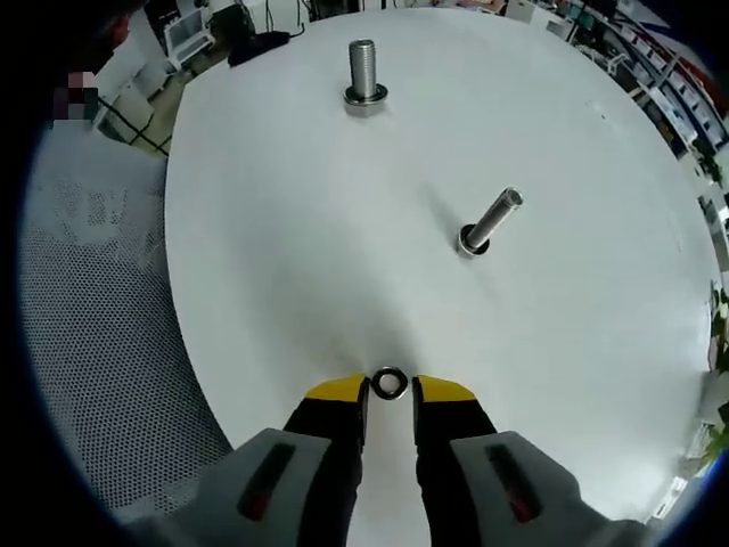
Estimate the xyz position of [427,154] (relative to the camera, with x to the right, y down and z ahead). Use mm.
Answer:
(33, -88, 164)

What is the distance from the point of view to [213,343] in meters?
0.129

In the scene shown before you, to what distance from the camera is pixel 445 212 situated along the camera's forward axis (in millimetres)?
151

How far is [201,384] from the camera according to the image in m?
0.121

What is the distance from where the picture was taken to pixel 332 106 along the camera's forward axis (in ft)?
0.591

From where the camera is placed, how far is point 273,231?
148 mm

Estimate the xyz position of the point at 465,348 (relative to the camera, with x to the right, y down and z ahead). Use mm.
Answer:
(48, 44, 130)

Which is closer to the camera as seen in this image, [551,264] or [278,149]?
[551,264]

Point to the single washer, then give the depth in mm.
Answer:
[390,383], 125 mm

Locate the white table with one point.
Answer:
(592, 342)

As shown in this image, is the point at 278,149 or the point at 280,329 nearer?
the point at 280,329

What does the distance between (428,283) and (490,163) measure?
0.111 metres

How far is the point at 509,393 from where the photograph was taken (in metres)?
0.122

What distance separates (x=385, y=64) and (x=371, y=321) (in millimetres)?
279

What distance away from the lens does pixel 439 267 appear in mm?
142

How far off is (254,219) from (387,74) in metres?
0.205

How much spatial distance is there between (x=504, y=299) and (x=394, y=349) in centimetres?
7.4

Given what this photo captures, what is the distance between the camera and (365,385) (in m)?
0.099

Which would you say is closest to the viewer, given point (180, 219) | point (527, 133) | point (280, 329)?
point (280, 329)
